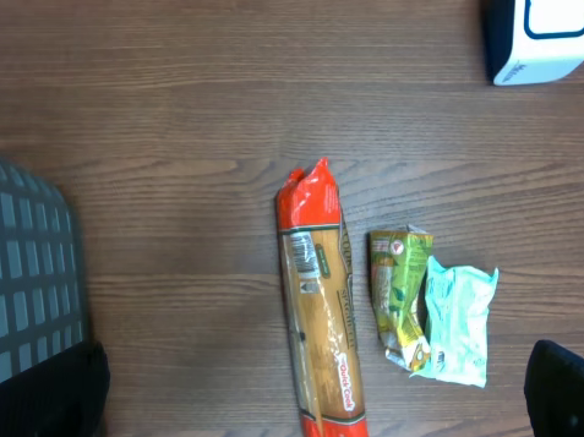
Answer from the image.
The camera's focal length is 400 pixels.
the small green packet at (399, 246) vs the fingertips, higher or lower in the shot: higher
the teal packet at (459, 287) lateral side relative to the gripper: right
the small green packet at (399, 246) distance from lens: 37.9 centimetres
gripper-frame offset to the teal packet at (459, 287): right: 15.2 centimetres, down: 16.8 centimetres and forward: 26.8 centimetres
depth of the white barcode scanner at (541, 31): 39.5 centimetres
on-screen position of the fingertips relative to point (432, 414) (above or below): above
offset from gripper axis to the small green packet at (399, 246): right: 8.3 centimetres and down: 11.6 centimetres
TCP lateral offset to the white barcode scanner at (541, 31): right: 23.0 centimetres
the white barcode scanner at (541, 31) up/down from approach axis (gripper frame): up: 7.0 centimetres
